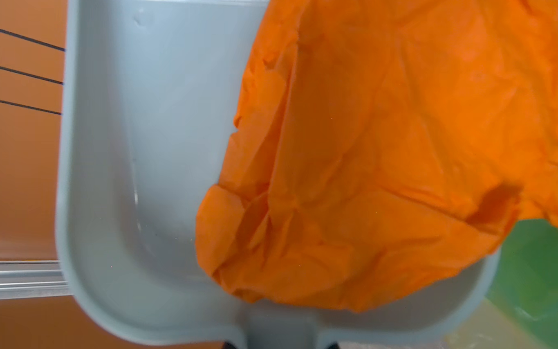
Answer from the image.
Need the camera-distance difference: the point at column 140, row 128 minus the point at column 469, row 167. Use centimetres. 3.4
depth from camera for the point at column 507, row 161
Use centimetres. 7.2
Need the closer of the point at column 14, row 62 and the point at column 403, row 61 to the camera. point at column 403, row 61
Estimate the camera's range to the point at column 522, row 81. Use centimetres. 7.0
Next, the distance between the point at column 507, row 161 and the point at column 14, row 62. Use centimetres. 37.1
From the camera, how far is the point at column 377, row 185 (centimetres)? 7.0
